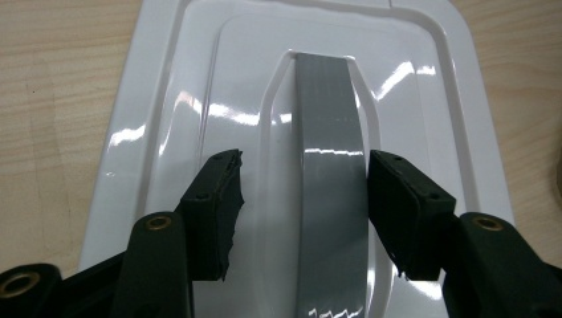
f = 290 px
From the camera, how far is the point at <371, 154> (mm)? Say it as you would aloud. ninety-five millimetres
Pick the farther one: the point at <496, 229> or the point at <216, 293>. the point at <216, 293>
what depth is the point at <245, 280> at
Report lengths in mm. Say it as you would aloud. one hundred sixteen millimetres
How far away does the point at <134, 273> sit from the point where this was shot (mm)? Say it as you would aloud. fifty-two millimetres
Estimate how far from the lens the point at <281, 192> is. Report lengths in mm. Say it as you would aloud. one hundred twenty-eight millimetres
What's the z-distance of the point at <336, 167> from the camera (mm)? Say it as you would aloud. ninety-eight millimetres
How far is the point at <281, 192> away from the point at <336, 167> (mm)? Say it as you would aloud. thirty-seven millimetres
